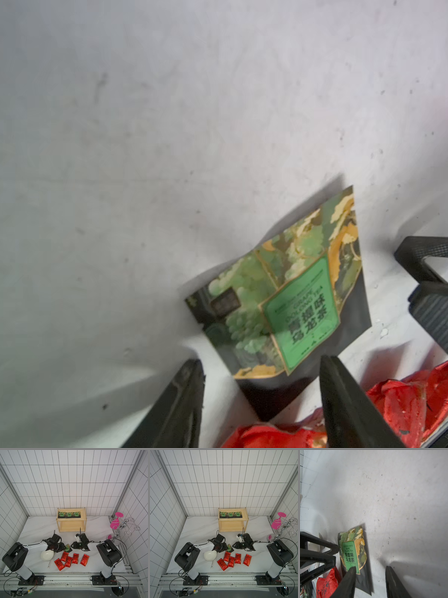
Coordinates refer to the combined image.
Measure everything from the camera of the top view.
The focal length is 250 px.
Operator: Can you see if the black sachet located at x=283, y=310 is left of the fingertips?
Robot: no
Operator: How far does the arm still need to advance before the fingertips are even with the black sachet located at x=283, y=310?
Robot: 1.8 cm
